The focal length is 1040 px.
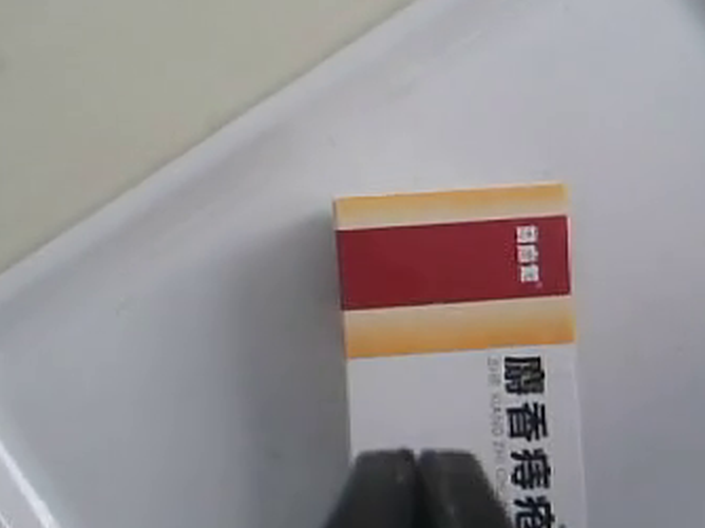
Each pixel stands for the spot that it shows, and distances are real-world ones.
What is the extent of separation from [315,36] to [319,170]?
0.124ft

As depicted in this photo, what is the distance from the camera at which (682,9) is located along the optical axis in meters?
0.290

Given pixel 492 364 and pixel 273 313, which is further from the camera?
pixel 273 313

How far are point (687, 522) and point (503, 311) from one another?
0.286ft

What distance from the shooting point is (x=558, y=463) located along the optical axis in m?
0.257

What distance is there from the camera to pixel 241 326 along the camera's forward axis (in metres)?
0.291

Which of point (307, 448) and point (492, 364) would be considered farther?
point (307, 448)

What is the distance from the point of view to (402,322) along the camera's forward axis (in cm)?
25.8

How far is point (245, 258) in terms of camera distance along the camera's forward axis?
0.291m

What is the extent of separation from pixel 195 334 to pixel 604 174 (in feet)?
0.404

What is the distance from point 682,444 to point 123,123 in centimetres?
18.0

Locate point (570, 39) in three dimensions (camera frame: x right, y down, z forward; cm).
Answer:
(6.2, -6.4, 29.1)

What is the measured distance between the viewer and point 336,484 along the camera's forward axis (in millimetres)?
290

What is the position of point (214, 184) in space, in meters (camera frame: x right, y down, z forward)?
(-0.038, -0.022, 0.291)

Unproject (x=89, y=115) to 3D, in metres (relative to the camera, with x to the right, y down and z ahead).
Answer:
(-0.073, -0.041, 0.295)

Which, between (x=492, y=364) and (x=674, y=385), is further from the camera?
(x=674, y=385)

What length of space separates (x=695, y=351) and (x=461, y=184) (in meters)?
0.081

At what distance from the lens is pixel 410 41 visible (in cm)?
29.0

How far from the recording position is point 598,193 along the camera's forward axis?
0.290 meters

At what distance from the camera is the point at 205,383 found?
29.1 centimetres

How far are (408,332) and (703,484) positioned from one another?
0.328 feet
